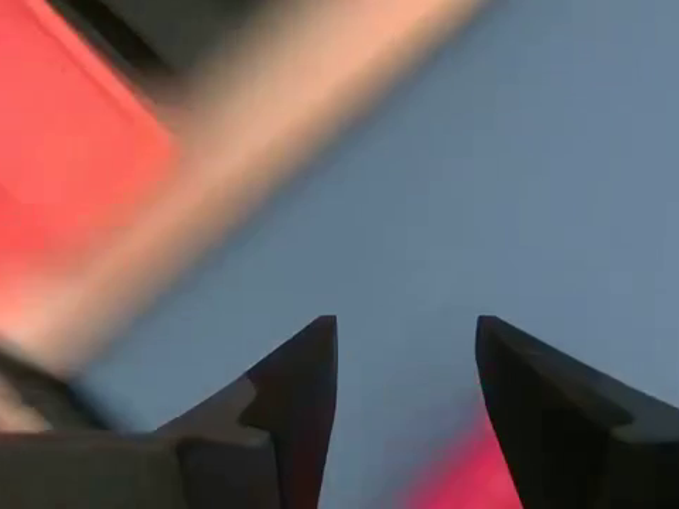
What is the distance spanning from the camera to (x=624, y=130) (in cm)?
29.2

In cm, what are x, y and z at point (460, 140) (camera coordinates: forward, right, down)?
(28.5, 7.6, -7.2)

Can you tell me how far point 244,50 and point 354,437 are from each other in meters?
0.23

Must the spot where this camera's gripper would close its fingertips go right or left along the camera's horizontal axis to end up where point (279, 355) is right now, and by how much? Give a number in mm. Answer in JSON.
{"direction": "left", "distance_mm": 27}

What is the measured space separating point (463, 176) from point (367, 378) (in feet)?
0.47

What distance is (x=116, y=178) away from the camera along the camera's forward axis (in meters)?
0.23

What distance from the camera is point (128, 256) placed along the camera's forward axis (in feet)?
0.78

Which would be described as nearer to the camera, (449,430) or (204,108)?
(204,108)

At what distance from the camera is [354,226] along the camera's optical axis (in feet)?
0.93

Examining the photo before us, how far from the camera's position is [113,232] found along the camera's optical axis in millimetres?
236

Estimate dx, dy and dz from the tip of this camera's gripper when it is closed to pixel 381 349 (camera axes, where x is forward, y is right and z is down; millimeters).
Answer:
(180, 11, 40)

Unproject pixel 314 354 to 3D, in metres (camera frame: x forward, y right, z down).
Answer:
(0.082, -0.004, 0.018)

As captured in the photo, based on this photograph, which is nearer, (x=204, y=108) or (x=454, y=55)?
(x=204, y=108)

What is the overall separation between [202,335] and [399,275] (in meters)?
0.13

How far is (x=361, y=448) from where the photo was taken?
291 millimetres

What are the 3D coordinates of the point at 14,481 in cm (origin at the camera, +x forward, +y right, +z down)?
(3.7, -2.5, 1.8)

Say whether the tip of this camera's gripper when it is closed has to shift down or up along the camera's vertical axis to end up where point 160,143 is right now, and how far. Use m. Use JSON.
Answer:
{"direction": "up", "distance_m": 0.076}

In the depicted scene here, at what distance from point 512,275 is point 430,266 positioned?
5.5cm

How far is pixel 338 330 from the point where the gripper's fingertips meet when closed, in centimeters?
18.0

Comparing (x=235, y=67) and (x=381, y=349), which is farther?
(x=381, y=349)

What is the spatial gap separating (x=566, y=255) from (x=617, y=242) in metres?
0.04

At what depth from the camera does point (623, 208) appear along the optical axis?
11.60 inches

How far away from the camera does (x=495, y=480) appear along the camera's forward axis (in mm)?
298

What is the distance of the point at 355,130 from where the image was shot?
0.920 feet

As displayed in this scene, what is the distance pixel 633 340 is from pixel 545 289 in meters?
0.07
